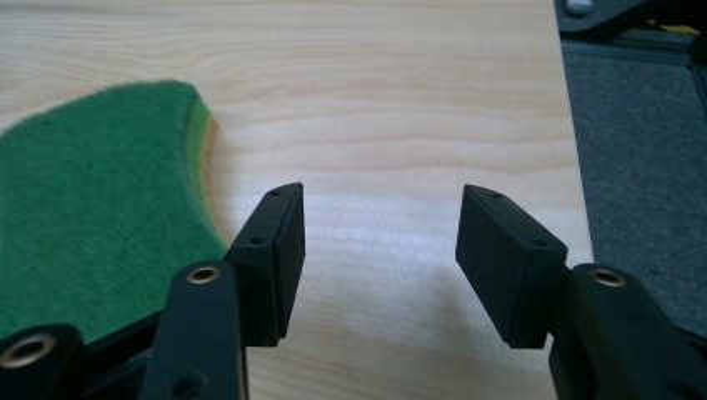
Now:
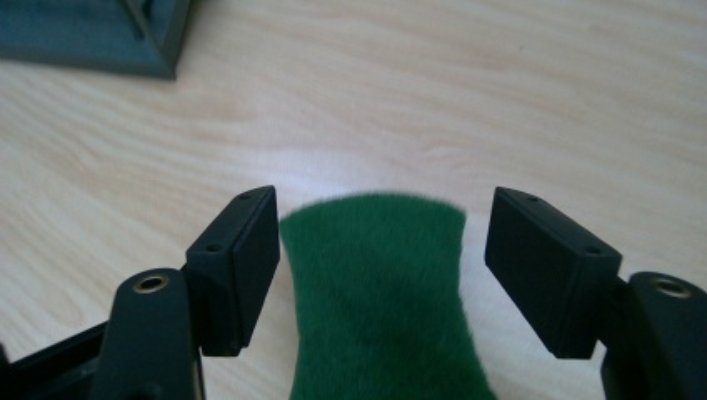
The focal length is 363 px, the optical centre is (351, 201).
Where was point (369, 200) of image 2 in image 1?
[89, 100]
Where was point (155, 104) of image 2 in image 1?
out of view
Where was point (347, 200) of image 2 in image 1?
[66, 106]
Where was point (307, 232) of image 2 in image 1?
[18, 144]
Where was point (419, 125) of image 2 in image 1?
[188, 47]
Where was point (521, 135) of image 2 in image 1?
[288, 28]
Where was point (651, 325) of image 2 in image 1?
on the gripper
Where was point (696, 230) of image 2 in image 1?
[452, 58]
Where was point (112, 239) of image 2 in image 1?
out of view
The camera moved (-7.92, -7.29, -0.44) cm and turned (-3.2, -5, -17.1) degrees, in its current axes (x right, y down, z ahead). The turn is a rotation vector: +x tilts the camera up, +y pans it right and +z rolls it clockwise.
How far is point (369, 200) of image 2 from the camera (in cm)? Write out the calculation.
Same point in image 1: (89, 100)
Lens distortion: small
Without the rotation = (89, 100) rotated by (3.2, 5, 17.1) degrees = (171, 18)
Shift in x = 171 - 369 = -198 px
Pixels from centre = 171 - 351 = -180 px
Depth = (focal length * move right - pixels from centre * move ahead) / shift = (363 * (-7.92) - (-180) * (-0.44)) / (-198) = (-2874.96 - 79.2) / (-198) = -2954.16 / (-198) = 14.9 cm
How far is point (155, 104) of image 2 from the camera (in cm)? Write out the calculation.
Same point in image 1: out of view, so can't triangulate
Depth by eye ≈ 21.2 cm
